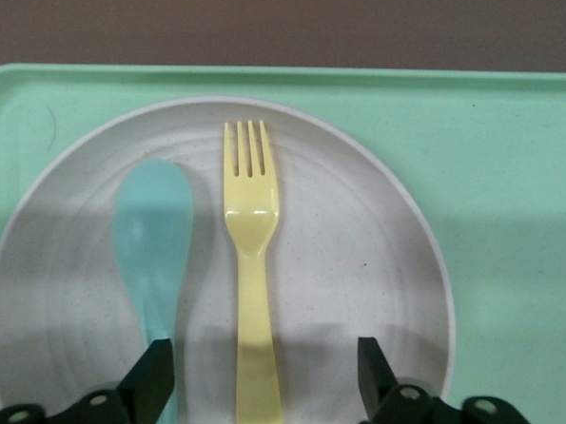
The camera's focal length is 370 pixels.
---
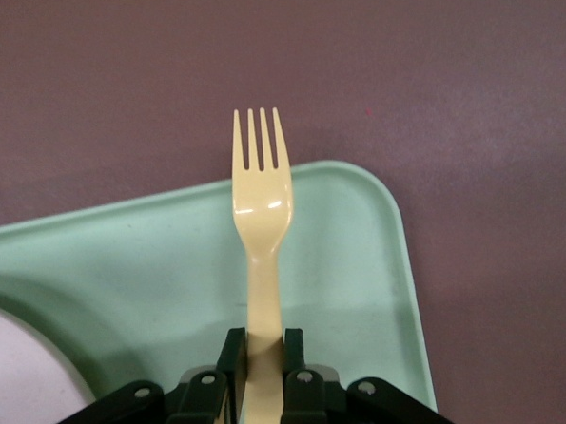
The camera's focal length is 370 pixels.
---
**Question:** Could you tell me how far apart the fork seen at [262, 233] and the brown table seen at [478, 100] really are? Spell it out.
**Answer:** Thirteen centimetres

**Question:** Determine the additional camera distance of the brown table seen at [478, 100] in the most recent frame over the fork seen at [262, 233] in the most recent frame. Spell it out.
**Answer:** Three centimetres

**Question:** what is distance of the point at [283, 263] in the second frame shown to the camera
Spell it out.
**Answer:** Eighteen centimetres

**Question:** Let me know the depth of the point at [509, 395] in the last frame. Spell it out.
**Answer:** Eighteen centimetres

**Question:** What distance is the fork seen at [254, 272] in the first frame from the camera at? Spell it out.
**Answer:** Sixteen centimetres

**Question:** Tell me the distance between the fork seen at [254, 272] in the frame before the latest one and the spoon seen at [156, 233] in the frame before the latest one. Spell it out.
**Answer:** Four centimetres

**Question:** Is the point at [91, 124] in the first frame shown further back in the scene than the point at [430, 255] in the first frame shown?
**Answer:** Yep

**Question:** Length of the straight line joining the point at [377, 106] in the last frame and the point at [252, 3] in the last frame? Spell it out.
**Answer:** Eight centimetres

